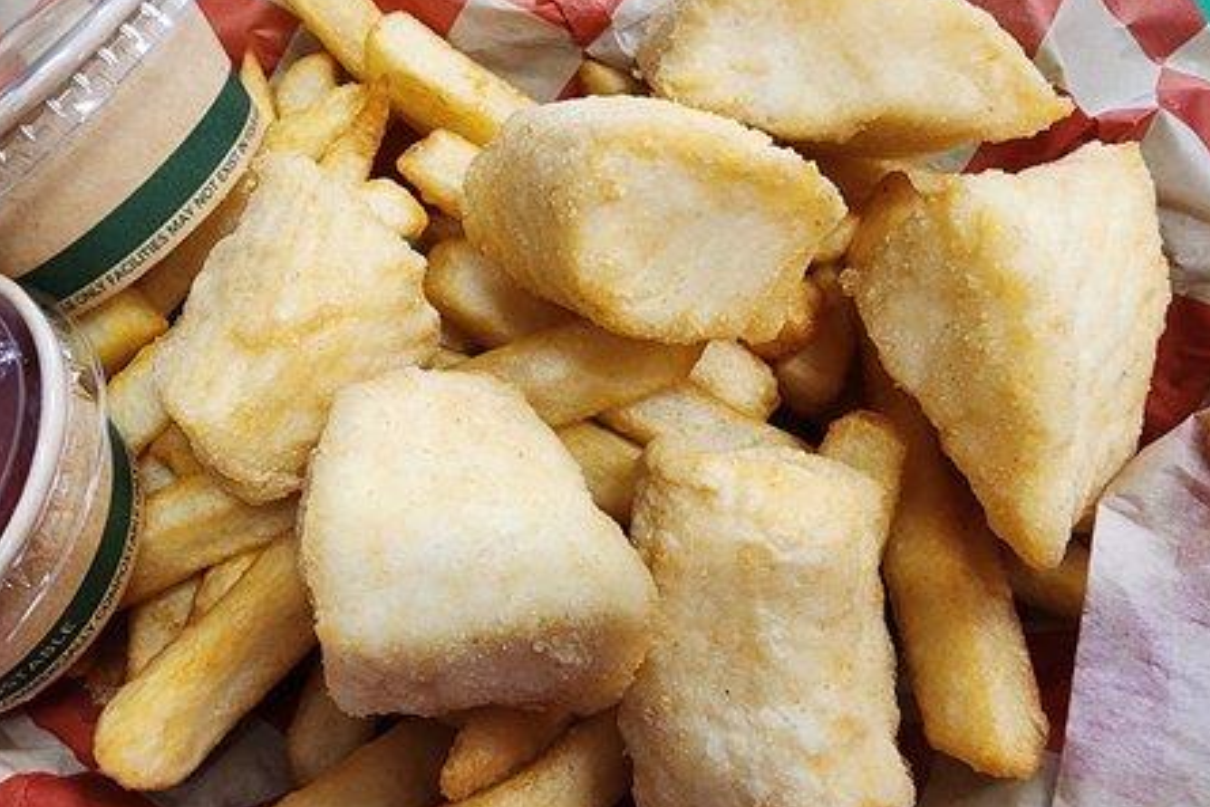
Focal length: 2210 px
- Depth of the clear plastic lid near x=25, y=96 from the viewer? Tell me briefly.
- The range from the camera to the clear plastic lid near x=25, y=96 is 35.9cm.
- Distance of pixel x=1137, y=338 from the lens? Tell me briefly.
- Pixel x=1137, y=338 appears at a camera distance of 32.6cm.
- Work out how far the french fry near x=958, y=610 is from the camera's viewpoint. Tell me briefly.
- The range from the camera to the french fry near x=958, y=610 is 32.0cm.
